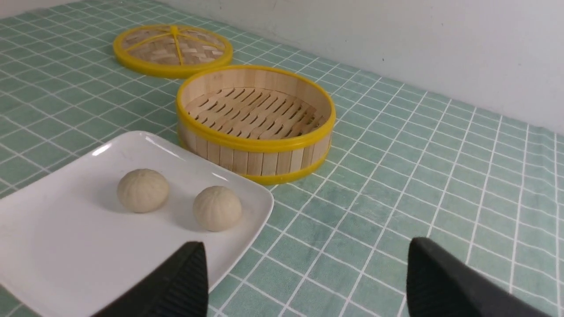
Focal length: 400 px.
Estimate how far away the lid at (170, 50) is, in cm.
75.9
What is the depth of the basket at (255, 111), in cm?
56.4
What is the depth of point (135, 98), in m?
0.673
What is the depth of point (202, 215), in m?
0.426
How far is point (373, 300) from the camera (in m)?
0.402
